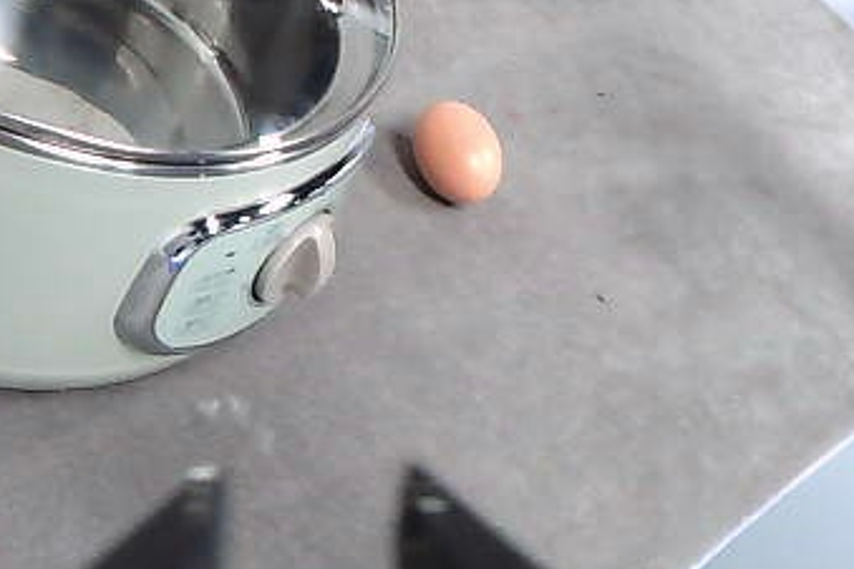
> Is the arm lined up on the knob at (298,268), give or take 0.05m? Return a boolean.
False
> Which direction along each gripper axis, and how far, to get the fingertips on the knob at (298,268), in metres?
Left by 0.005m, down by 0.066m, forward by 0.261m.
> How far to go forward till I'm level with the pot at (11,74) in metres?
Roughly 0.388m.
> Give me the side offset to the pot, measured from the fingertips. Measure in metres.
Left by 0.133m.
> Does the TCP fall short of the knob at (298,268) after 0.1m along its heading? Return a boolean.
True
